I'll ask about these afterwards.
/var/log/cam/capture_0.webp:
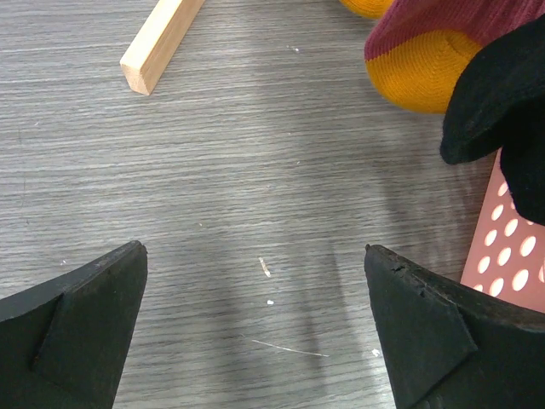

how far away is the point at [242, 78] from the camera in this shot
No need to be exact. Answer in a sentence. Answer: The point at [242, 78] appears at a camera distance of 229mm.
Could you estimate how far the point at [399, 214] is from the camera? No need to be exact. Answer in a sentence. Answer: Measured from the camera, the point at [399, 214] is 204mm away.
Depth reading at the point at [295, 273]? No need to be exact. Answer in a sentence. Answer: Measured from the camera, the point at [295, 273] is 187mm away.
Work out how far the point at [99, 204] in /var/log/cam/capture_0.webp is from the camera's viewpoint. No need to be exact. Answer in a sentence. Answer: The z-distance from the camera to the point at [99, 204] in /var/log/cam/capture_0.webp is 192mm.
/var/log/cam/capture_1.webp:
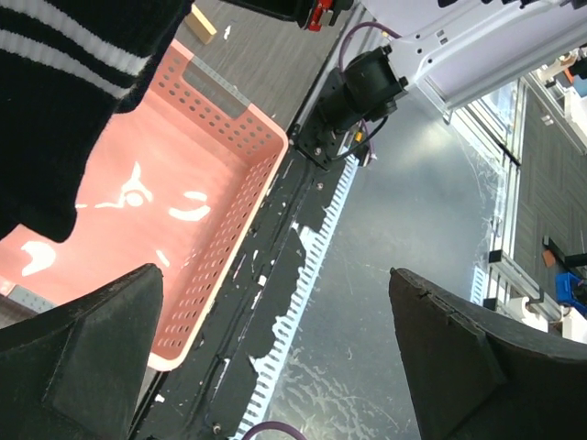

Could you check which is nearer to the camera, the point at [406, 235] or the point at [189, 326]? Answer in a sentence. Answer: Between the point at [406, 235] and the point at [189, 326], the lens is nearest to the point at [189, 326].
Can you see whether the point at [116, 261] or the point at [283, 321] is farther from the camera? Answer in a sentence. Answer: Depth comparison of the point at [116, 261] and the point at [283, 321]: the farther is the point at [283, 321].
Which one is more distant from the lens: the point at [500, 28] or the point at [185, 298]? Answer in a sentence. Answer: Ranking the point at [500, 28] and the point at [185, 298] by depth, the farther comes out as the point at [500, 28].
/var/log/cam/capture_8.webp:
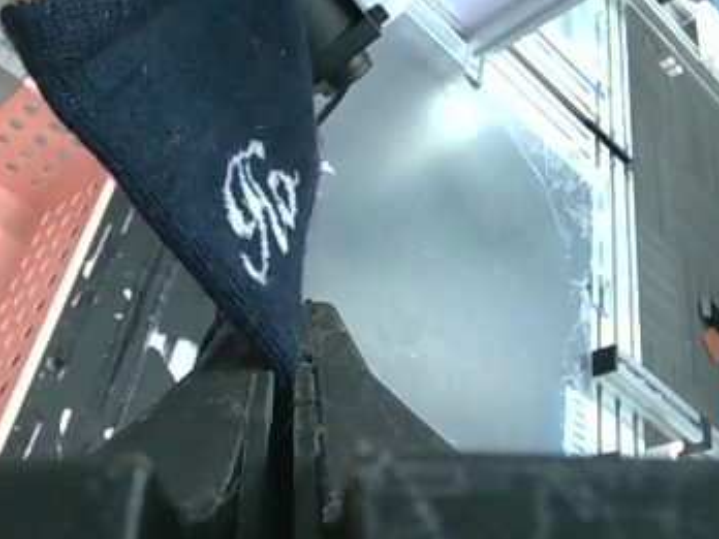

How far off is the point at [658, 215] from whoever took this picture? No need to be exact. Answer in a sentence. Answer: The point at [658, 215] appears at a camera distance of 3469mm.
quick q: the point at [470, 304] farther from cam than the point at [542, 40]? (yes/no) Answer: No
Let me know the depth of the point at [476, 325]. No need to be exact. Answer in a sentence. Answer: From the look of it, the point at [476, 325] is 773mm from the camera.
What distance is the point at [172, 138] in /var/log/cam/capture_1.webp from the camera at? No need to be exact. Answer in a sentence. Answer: From where the picture was taken, the point at [172, 138] in /var/log/cam/capture_1.webp is about 475mm away.
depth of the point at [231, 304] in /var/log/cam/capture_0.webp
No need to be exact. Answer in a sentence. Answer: The point at [231, 304] in /var/log/cam/capture_0.webp sits 179mm from the camera.
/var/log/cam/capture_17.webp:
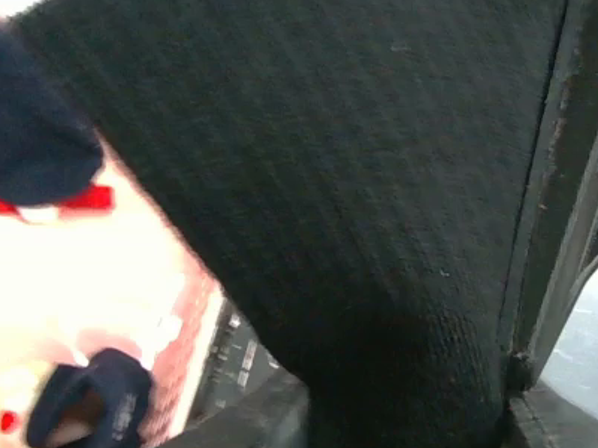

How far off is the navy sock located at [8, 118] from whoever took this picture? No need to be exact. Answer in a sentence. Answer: The estimated depth of the navy sock located at [8, 118] from the camera is 428mm.
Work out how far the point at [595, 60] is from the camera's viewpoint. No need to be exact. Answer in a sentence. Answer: From the lens, the point at [595, 60] is about 94mm away.
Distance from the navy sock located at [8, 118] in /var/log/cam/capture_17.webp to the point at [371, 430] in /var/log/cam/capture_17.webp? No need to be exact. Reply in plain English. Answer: Straight-line distance, the point at [371, 430] in /var/log/cam/capture_17.webp to the navy sock located at [8, 118] in /var/log/cam/capture_17.webp: 388mm.
